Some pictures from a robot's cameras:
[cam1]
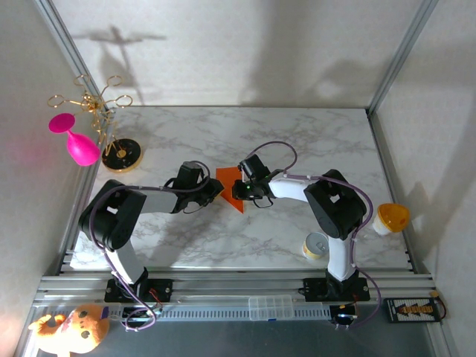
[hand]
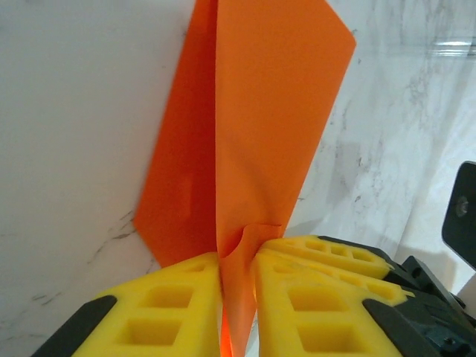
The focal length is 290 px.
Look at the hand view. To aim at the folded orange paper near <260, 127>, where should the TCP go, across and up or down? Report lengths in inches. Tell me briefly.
Shift 0.3 inches to the right and 1.2 inches up.
